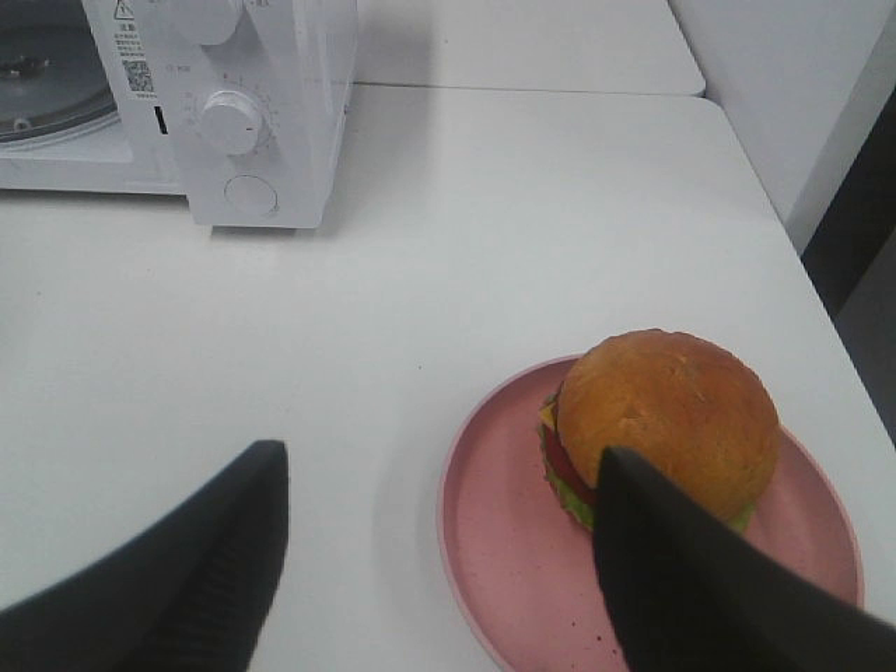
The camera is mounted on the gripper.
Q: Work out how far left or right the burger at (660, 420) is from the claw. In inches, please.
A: 3.6 right
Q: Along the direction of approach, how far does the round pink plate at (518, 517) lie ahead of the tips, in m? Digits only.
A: 0.191
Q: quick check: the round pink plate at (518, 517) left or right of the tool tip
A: right
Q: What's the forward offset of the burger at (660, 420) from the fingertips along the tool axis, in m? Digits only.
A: 0.153
